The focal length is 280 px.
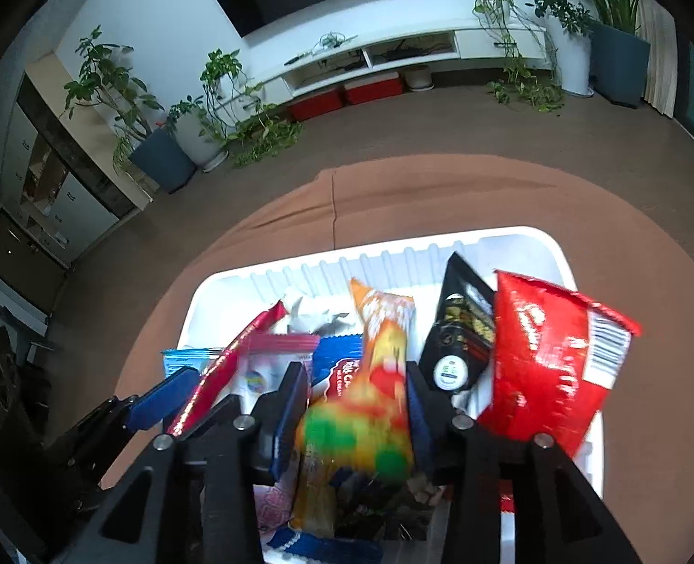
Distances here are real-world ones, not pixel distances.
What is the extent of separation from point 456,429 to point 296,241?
0.717 ft

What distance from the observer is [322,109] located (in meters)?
1.68

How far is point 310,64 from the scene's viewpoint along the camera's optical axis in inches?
56.97

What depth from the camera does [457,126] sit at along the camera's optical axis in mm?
1141

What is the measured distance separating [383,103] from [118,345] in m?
2.25

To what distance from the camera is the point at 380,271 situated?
0.18 m

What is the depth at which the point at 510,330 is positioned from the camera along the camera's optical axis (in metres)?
0.10

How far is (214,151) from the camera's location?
1.86 m

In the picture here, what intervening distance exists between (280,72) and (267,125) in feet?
1.26

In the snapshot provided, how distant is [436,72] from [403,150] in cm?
93.9

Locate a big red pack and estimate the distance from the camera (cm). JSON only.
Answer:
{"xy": [544, 360], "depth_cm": 8.6}

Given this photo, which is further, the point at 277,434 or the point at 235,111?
the point at 235,111

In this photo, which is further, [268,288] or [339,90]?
[339,90]

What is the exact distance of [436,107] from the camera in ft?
4.26

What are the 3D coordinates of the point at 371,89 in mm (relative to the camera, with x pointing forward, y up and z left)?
(1519, 1252, -151)

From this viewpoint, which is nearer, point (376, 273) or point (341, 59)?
point (376, 273)

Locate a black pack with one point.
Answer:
(462, 333)

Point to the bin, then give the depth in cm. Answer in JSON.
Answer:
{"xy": [549, 245], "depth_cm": 13.5}

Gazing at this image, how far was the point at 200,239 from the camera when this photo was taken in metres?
1.43

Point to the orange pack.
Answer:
(378, 346)

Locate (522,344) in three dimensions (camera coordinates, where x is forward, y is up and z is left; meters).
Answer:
(0.093, -0.024, -0.069)
